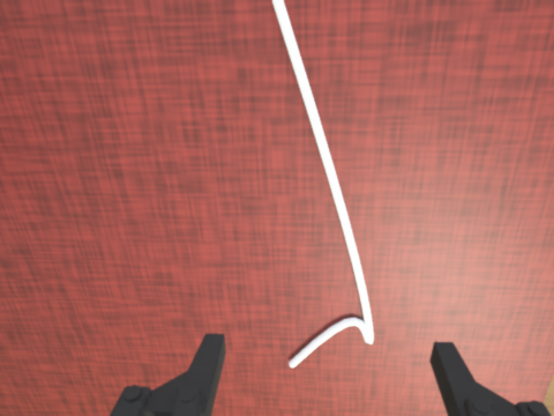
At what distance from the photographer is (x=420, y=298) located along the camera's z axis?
31.2 centimetres

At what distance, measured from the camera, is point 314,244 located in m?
0.298

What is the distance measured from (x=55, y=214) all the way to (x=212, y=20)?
18.1 cm

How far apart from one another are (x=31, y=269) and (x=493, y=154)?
1.142 feet

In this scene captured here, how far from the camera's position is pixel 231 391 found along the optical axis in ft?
1.245

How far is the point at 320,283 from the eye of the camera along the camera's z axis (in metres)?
0.314

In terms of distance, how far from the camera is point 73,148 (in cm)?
28.1

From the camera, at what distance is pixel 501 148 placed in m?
0.252

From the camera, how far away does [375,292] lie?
313mm

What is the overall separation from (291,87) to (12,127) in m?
0.185

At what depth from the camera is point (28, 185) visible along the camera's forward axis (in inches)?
11.73

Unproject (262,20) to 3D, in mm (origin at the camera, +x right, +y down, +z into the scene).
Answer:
(-8, -105, 233)

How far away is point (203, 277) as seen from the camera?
12.66 inches

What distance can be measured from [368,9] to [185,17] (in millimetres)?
103

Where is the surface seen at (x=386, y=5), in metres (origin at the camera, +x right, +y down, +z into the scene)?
(0.060, -0.110, 0.223)

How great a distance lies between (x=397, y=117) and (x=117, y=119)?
0.580ft

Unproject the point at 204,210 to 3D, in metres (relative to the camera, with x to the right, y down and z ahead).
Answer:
(-0.050, 0.002, 0.294)
